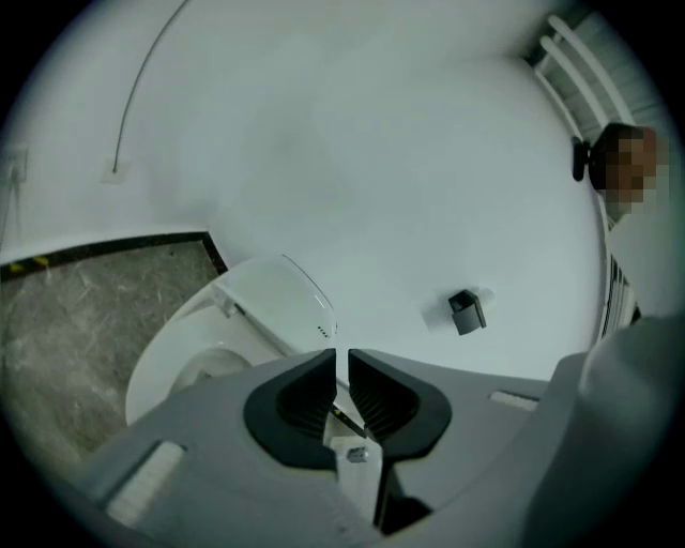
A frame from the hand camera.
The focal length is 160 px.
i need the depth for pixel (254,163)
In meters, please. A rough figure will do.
around 0.65m

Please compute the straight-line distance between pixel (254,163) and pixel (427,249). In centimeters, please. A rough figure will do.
around 92cm

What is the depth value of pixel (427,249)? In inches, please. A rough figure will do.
around 26in

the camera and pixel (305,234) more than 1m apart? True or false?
false

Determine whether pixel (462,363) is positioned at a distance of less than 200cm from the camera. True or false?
true

